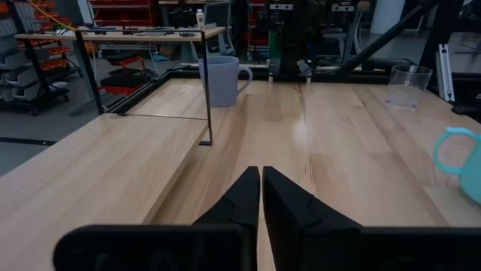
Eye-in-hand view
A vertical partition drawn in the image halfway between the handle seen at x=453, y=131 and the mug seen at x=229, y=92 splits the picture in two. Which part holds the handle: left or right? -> right
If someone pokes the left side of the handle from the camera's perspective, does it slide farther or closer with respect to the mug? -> farther
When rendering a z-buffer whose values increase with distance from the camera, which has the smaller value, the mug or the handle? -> the handle
